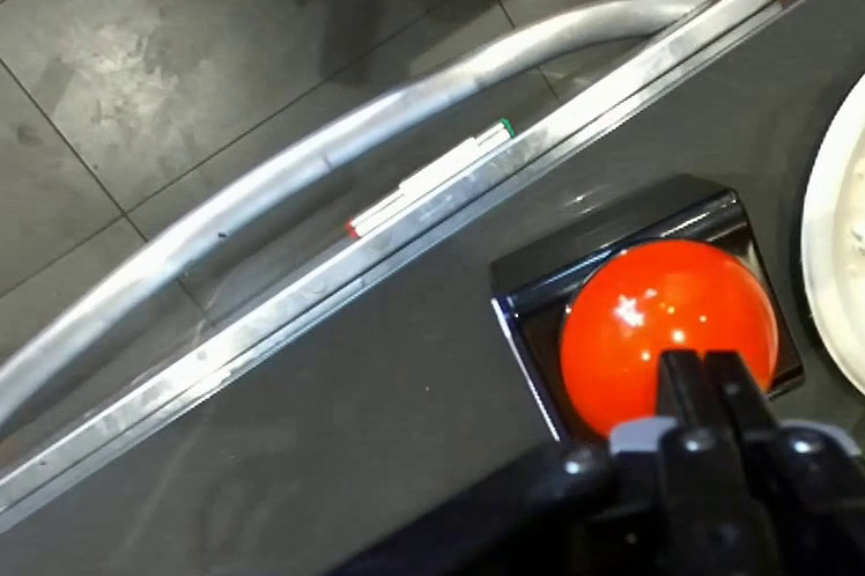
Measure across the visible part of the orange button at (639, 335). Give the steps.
Actual size ~ 8.6 cm
Opposite edges: (560, 358), (769, 299)
Apparent size = sqrt((769 - 560)**2 + (358 - 299)**2) = 217 px
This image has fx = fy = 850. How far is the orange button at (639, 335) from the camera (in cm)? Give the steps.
Distance = focal length * actual size / apparent size = 850 * 8.6 / 217 = 33.7 cm
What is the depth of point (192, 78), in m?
1.145
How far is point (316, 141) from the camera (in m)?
0.476
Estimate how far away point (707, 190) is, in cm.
35.8
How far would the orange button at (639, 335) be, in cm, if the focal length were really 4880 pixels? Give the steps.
Distance = focal length * actual size / apparent size = 4880 * 8.6 / 217 = 193.4 cm
